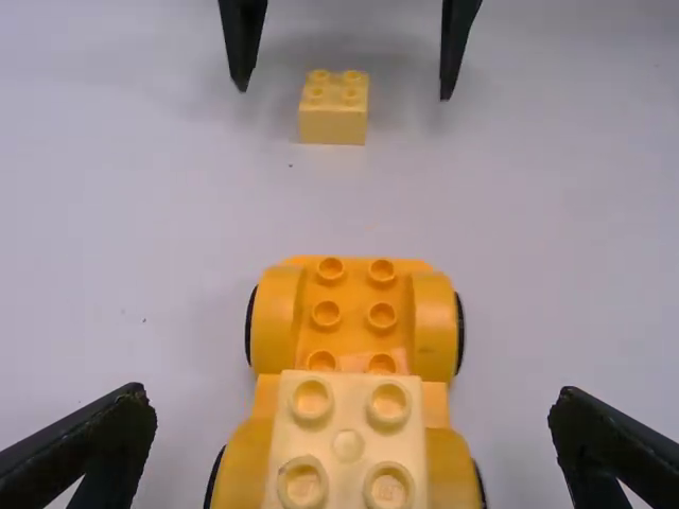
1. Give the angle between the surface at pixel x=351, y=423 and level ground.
4°
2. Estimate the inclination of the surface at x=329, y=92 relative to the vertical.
88°
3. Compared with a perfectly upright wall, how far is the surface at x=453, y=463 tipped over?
66°
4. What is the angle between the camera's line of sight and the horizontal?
51°
